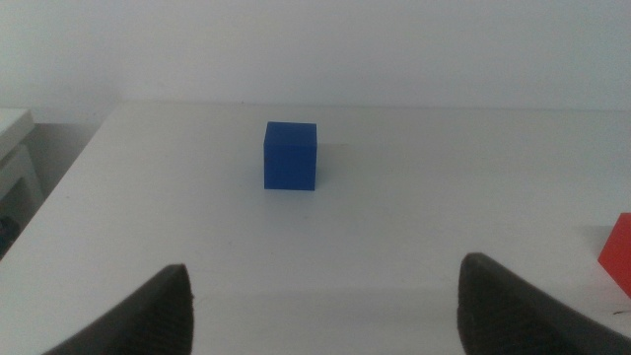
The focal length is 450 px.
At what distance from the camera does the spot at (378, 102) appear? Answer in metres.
0.627 m
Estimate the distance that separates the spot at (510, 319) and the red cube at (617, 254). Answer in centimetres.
32.0 cm
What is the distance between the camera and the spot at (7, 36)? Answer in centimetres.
55.5 cm
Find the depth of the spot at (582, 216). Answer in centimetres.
42.4 cm
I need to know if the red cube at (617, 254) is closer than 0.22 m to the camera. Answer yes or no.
no
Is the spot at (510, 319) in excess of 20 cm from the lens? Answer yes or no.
no
